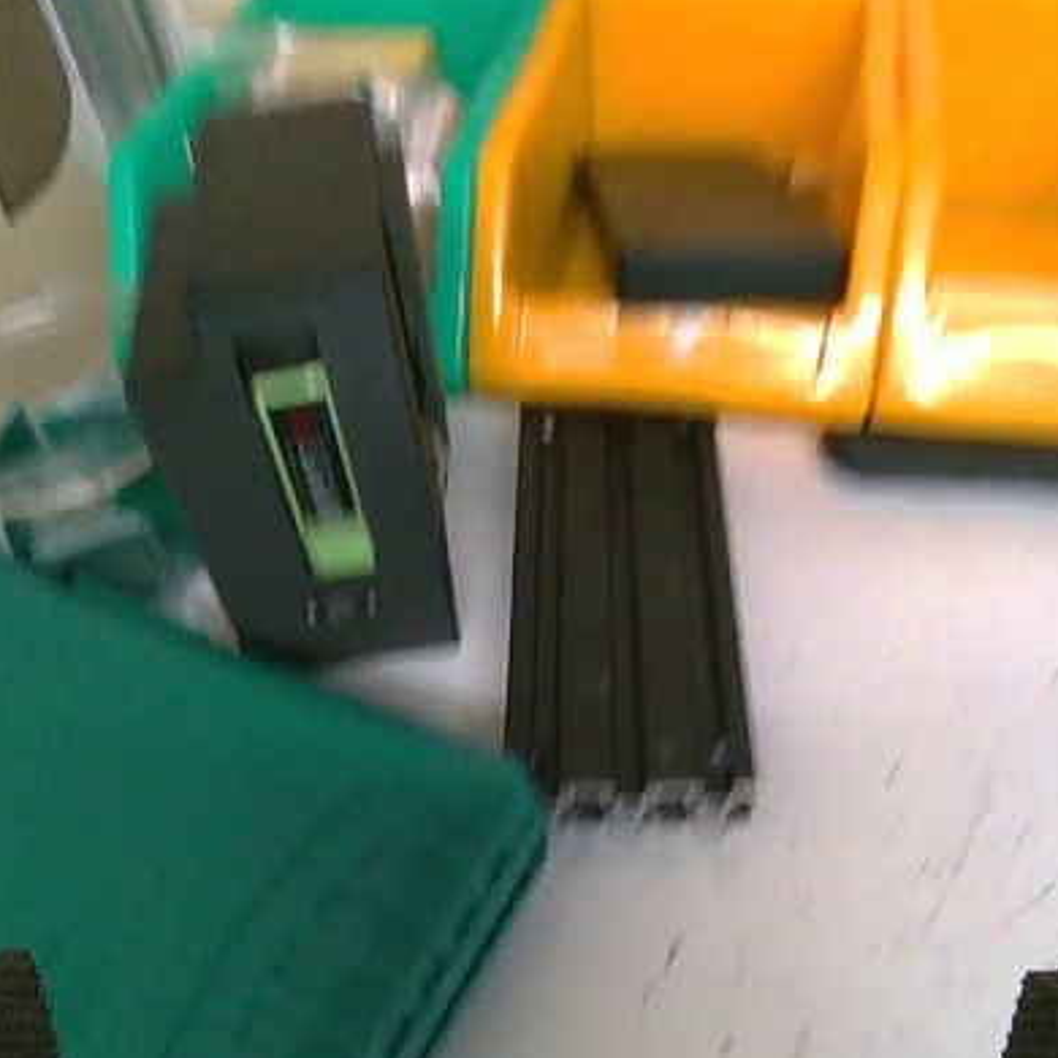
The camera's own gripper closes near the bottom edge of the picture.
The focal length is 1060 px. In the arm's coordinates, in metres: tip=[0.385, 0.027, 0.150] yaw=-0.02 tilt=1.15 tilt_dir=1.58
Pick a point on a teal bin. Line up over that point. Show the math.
Teal bin: pixel (478, 28)
Where the gripper would land: below the picture
Gap right in the picture: about -0.024 m
Gap up in the picture: about 0.398 m
Picture right, in the arm's axes = (cos(yaw), sin(yaw)) = (cos(-0.02), sin(-0.02)) = (1.000, -0.020)
Picture up, in the arm's axes = (-sin(yaw), cos(yaw)) = (0.020, 1.000)
Move = gap right * picture right + gap up * picture up = -0.024 * (1.000, -0.020) + 0.398 * (0.020, 1.000) = (-0.016, 0.398) m
New position = tip + move = (0.385, 0.027) + (-0.016, 0.398) = (0.369, 0.425) m
Length of the move = sqrt((-0.016)^2 + 0.398^2) = 0.398 m
Already lined up (within 0.02 m)? 0.398 >= 0.02, so no
